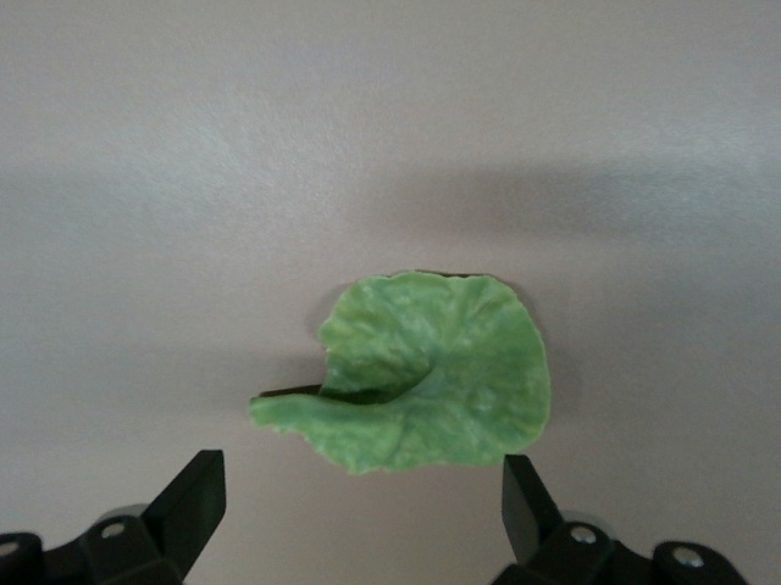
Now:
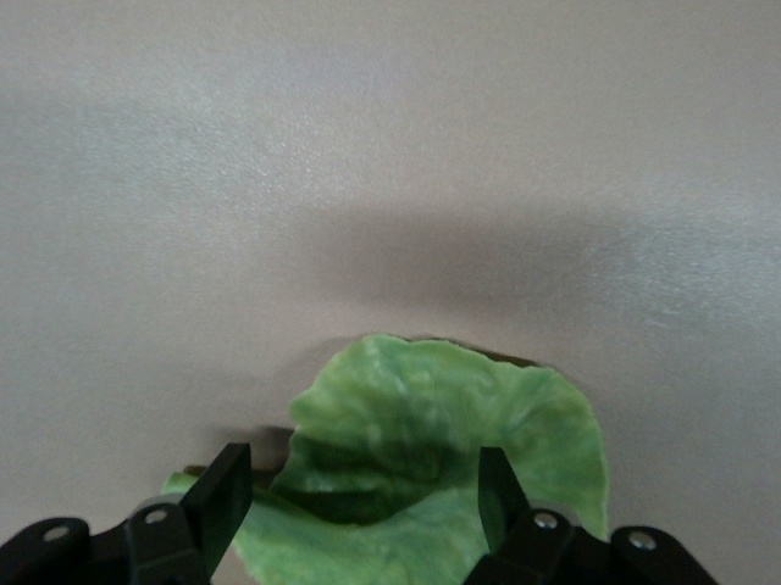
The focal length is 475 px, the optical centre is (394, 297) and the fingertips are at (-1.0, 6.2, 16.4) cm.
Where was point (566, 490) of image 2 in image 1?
[517, 358]
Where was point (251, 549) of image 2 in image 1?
[313, 434]
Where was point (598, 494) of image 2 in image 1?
[539, 356]
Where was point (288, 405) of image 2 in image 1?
[318, 334]
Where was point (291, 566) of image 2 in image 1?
[341, 441]
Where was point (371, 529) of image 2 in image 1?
[388, 404]
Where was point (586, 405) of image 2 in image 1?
[513, 295]
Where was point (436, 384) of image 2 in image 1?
[413, 302]
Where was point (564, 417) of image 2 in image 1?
[501, 306]
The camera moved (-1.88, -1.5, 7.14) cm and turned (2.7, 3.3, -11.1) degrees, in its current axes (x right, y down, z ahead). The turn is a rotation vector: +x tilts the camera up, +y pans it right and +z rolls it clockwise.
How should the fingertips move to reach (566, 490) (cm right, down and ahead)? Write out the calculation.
In image 1: (517, 358)
Lens distortion: small
With the camera's turn undone = (517, 358) rotated by (-2.7, -3.3, 11.1) degrees = (473, 400)
Disparity in x = 473 - 566 = -93 px
Pixels from centre = 473 - 394 = 79 px
Depth = (focal length * move right - pixels from centre * move ahead) / disparity = (475 * (-1.88) - 79 * 7.14) / (-93) = (-893 - 564.06) / (-93) = -1457.06 / (-93) = 15.7 cm
Right of the camera = (x - centre x) * depth / focal length = (566 - 394) * 15.7 / 475 = 5.7 cm
Down from the camera = (y - centre y) * depth / focal length = (490 - 297) * 15.7 / 475 = 6.4 cm
Offset = (right, down, depth) - fingertips = (5.7, 6.4, 15.7) - (-1.0, 6.2, 16.4) = (6.7, 0.2, -0.7) cm
Between the fingers? no
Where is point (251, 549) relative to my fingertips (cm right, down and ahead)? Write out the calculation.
In image 1: (313, 434)
Lens distortion: small
With the camera's turn undone = (313, 434) rotated by (-2.7, -3.3, 11.1) degrees = (255, 439)
Disparity in y = 439 - 549 = -110 px
Pixels from centre = 439 - 297 = 142 px
Depth = (focal length * move down - pixels from centre * move ahead) / disparity = (475 * (-1.5) - 142 * 7.14) / (-110) = (-712.5 - 1013.88) / (-110) = -1726.38 / (-110) = 15.7 cm
Right of the camera = (x - centre x) * depth / focal length = (251 - 394) * 15.7 / 475 = -4.7 cm
Down from the camera = (y - centre y) * depth / focal length = (549 - 297) * 15.7 / 475 = 8.3 cm
Offset = (right, down, depth) - fingertips = (-4.7, 8.3, 15.7) - (-1.0, 6.2, 16.4) = (-3.7, 2.1, -0.7) cm
Between the fingers? no
